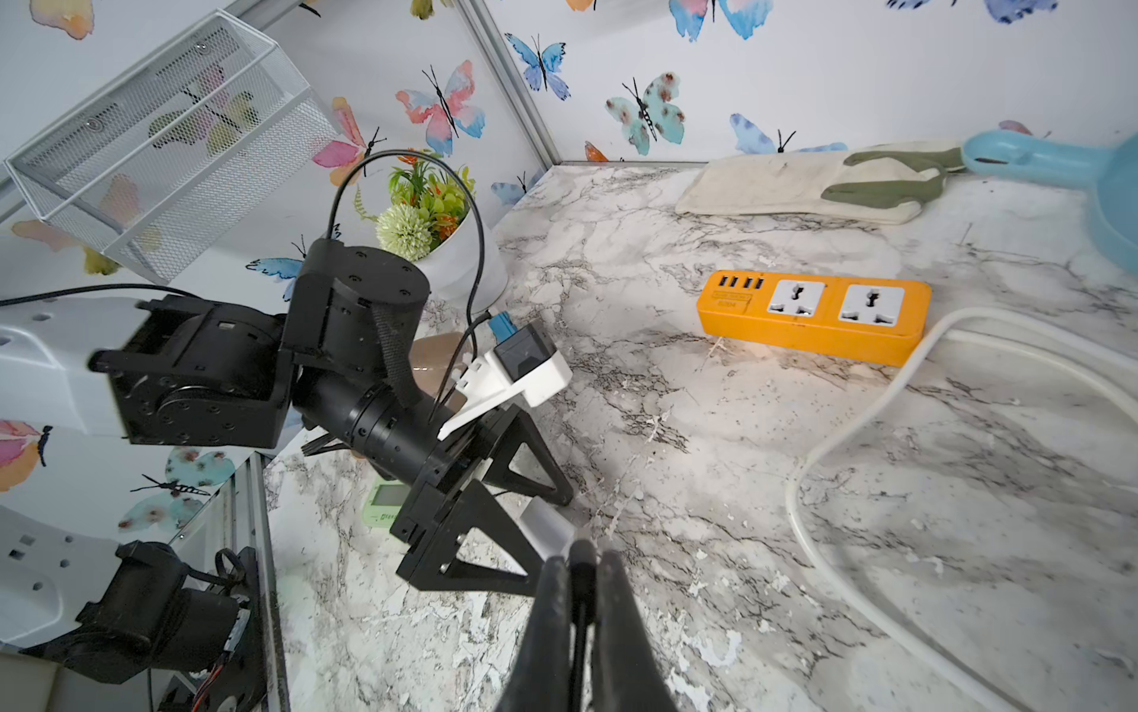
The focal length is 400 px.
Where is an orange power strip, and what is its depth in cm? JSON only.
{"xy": [851, 317], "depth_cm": 28.4}
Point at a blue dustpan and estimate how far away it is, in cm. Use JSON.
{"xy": [1005, 154], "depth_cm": 30.1}
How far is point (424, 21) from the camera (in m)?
0.632
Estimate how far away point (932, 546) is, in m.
0.220
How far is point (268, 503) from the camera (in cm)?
55.6
